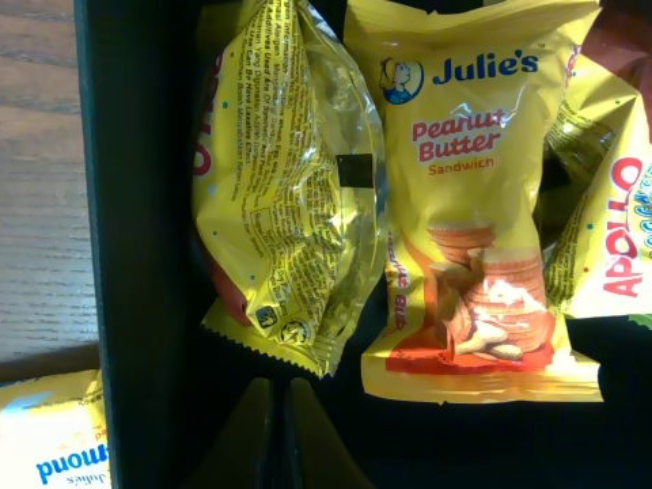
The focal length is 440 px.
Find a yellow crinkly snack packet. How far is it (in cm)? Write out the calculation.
Location: (287, 203)
Edge pixels: (193, 188), (375, 188)
Size in the image = 375 - 193 = 182 px
Physical size ≈ 4.9 cm
Depth = focal length · physical size / size in the image = 440 · 4.9 / 182 = 11.8 cm
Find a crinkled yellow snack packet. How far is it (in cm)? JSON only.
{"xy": [628, 269], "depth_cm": 11.2}
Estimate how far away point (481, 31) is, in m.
0.108
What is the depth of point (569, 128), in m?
0.123
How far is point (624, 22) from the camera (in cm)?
10.9
